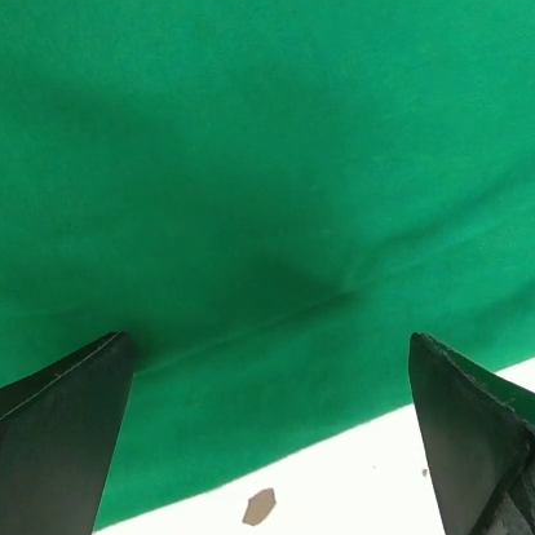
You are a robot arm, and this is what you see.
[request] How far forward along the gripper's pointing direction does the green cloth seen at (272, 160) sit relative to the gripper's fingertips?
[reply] About 1.3in
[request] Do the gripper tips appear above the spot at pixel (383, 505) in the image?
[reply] Yes
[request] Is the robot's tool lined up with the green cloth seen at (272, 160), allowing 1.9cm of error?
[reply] No
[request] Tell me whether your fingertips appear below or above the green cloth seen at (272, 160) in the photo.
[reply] Below
